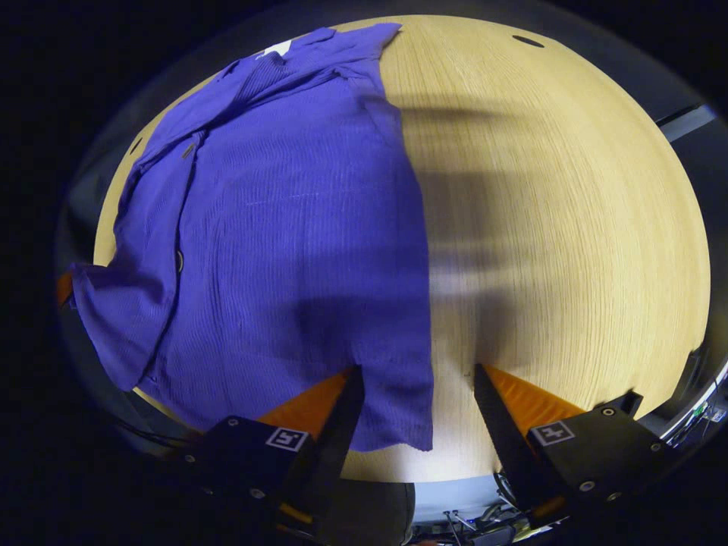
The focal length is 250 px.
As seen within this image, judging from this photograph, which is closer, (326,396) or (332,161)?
(326,396)

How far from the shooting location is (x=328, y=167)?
136 millimetres

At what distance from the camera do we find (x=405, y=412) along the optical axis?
0.124m

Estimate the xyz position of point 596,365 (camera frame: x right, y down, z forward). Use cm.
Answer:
(15.9, 7.5, 10.0)

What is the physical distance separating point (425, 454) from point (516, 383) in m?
0.098

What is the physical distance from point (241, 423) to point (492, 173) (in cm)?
19.7

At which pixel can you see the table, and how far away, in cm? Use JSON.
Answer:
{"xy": [569, 227], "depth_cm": 11.1}

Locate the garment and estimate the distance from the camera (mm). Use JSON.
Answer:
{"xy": [289, 227], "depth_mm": 138}

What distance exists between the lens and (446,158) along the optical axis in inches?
5.13

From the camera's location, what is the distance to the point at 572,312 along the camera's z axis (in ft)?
0.354

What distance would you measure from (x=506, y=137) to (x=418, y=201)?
8.9cm

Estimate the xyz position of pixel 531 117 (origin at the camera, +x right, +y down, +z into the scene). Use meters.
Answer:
(0.122, -0.145, 0.119)

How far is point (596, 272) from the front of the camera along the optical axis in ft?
0.344

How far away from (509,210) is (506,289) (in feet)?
0.177

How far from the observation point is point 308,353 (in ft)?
0.441

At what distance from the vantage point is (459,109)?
0.131m

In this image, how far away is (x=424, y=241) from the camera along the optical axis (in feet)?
0.425

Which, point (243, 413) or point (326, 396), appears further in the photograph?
point (243, 413)
